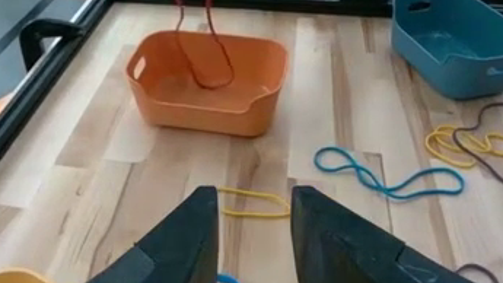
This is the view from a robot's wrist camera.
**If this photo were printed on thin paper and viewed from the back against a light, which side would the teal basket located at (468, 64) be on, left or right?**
Left.

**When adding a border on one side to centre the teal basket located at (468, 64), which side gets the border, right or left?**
Right.

